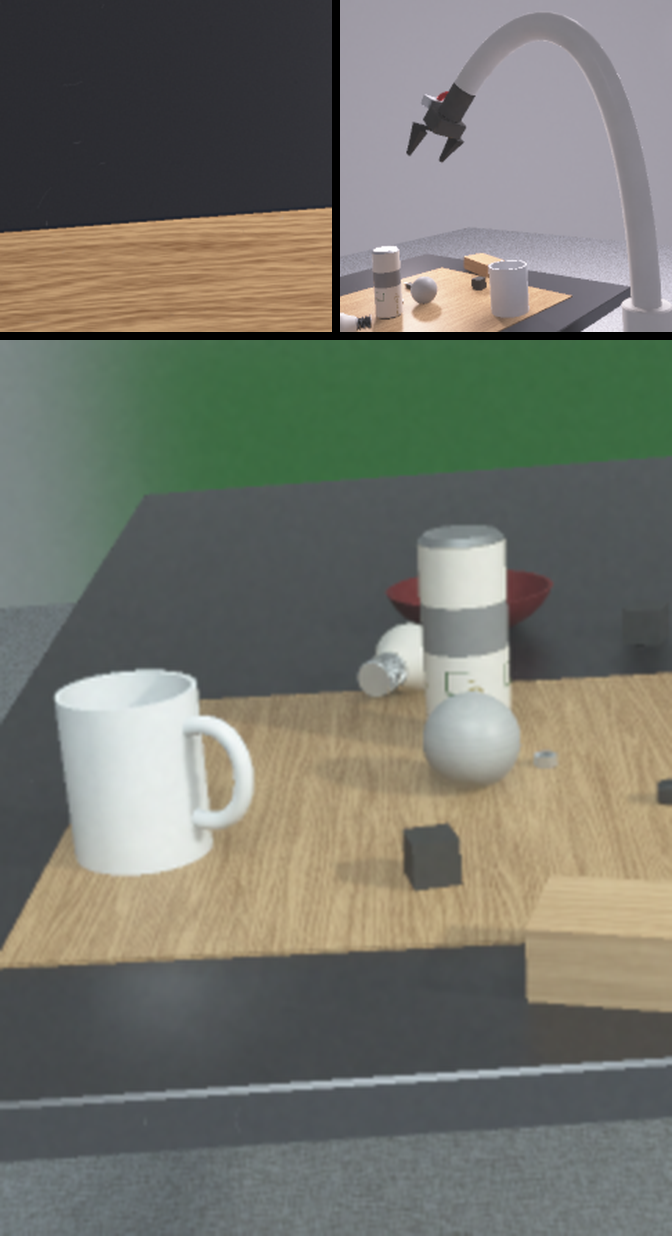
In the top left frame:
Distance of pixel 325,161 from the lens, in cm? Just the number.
46.8
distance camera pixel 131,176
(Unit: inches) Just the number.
19.0
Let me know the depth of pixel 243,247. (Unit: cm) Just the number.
45.1
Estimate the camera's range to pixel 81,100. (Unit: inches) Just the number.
20.0
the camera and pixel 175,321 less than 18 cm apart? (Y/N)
N
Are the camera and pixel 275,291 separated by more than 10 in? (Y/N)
Y
